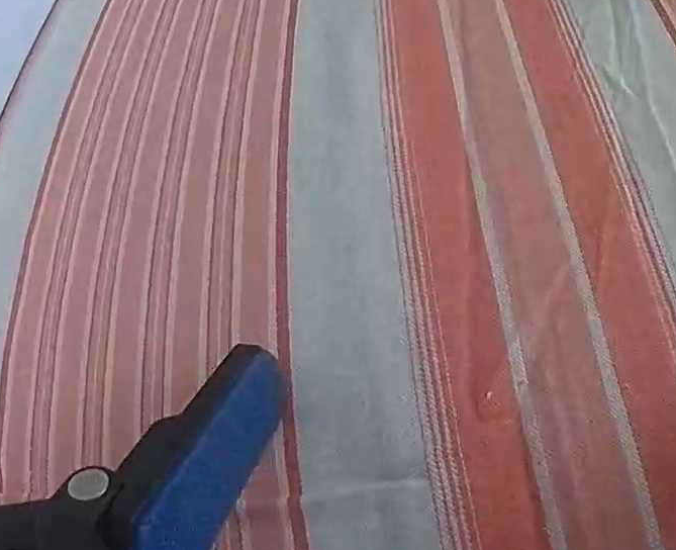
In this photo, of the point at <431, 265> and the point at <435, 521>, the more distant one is the point at <431, 265>.
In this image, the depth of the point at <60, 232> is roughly 16.5 centimeters.
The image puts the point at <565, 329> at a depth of 11.6 centimeters.
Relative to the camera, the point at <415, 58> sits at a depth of 16.0 centimeters.
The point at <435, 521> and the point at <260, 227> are 7.6 centimeters apart.
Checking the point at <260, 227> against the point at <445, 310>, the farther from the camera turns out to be the point at <260, 227>.
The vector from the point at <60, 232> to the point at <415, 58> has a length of 11.1 centimeters.
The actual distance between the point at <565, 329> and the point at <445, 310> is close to 2.4 centimeters.
